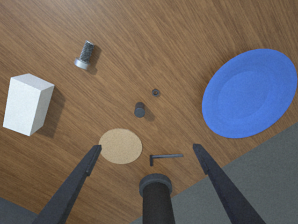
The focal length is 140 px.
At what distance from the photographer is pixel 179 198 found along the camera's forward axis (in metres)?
1.46

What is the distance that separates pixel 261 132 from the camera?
338mm

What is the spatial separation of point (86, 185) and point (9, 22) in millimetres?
384

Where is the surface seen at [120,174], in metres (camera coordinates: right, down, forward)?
(-0.076, 0.165, 0.375)

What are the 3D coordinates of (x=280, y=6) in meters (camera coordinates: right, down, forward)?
(0.215, -0.173, 0.234)

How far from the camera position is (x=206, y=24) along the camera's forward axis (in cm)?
24.1

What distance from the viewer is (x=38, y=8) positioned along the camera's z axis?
0.22 metres

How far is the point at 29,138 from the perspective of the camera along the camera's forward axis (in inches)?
12.51

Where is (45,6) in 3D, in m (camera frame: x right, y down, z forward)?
(-0.163, -0.164, 0.221)

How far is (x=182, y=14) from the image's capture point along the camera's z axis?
0.23 metres

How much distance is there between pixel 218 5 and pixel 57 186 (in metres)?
0.54

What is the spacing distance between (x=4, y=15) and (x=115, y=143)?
291 millimetres

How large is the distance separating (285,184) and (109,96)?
199.2 centimetres

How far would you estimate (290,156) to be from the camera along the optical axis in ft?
4.19

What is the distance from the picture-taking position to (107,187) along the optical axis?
15.45 inches

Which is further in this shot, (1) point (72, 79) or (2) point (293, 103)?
(2) point (293, 103)

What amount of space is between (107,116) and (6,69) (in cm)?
19.7

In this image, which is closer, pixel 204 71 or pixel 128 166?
pixel 204 71

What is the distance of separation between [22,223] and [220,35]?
0.70 m

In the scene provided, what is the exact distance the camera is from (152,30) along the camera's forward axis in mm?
241
